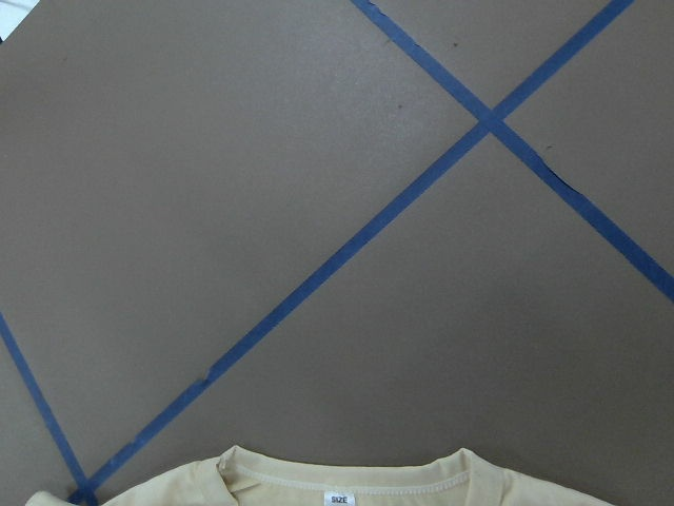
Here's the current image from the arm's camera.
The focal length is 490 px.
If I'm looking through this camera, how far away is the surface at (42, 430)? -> about 38.4 centimeters
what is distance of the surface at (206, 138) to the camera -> about 38.1 centimeters
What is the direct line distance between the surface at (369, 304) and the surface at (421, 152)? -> about 10.7 centimeters
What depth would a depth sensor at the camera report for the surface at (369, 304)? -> about 31.9 centimeters
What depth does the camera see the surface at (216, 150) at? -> about 37.6 centimeters
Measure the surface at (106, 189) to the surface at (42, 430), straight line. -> about 19.9 centimeters
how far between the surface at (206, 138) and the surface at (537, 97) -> about 24.0 centimeters
